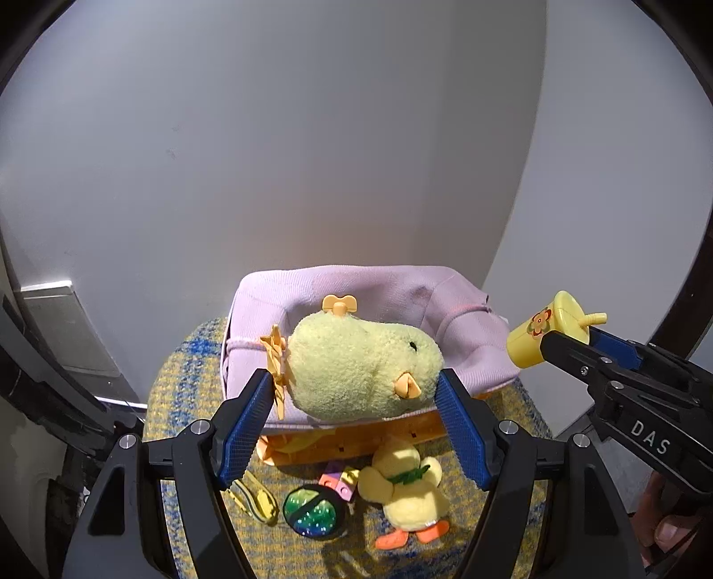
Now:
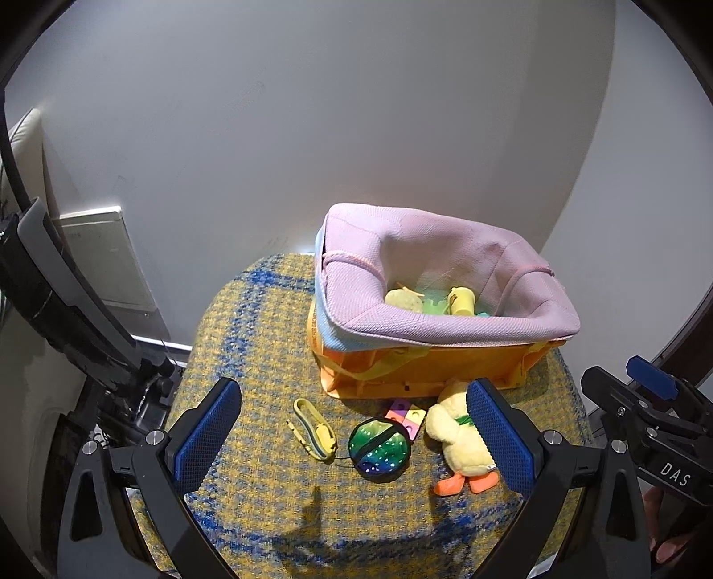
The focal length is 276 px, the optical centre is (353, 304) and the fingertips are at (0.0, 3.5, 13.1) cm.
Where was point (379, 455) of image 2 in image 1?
[308, 522]
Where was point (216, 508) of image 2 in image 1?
[182, 566]
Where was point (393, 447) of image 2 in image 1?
[320, 514]
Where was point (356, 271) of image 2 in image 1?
[256, 356]
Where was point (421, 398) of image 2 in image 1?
[358, 457]
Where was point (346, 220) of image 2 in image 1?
[253, 294]
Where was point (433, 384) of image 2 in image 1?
[368, 442]
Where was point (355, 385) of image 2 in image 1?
[286, 454]
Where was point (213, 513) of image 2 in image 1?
[180, 571]
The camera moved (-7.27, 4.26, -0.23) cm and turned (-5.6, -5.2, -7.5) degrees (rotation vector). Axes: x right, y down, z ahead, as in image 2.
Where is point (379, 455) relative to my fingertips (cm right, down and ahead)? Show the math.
Same point in image 1: (308, 522)
Lens distortion: too large to triangulate
Estimated depth: about 21.9 cm
Right of the camera: about 2.3 cm
Down from the camera: about 13.5 cm
From the fingertips = (right, down, depth) - fingertips = (2.3, 13.5, 21.9) - (0.0, 3.5, 13.1) = (2.3, 10.0, 8.8) cm
If I closed now, would that point be between the fingertips? no
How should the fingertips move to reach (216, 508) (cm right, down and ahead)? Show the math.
Same point in image 1: (182, 566)
Lens distortion: too large to triangulate
Estimated depth: about 19.8 cm
Right of the camera: about -14.0 cm
Down from the camera: about 20.9 cm
From the fingertips = (right, down, depth) - fingertips = (-14.0, 20.9, 19.8) - (0.0, 3.5, 13.1) = (-14.0, 17.4, 6.7) cm
If I closed now, would that point be between the fingertips? no
